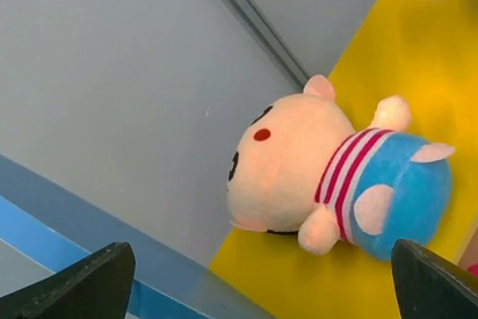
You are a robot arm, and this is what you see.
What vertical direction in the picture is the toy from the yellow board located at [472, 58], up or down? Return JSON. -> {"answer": "down"}
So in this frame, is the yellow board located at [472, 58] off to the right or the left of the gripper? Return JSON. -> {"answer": "right"}
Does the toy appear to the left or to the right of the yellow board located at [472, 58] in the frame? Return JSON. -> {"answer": "left"}
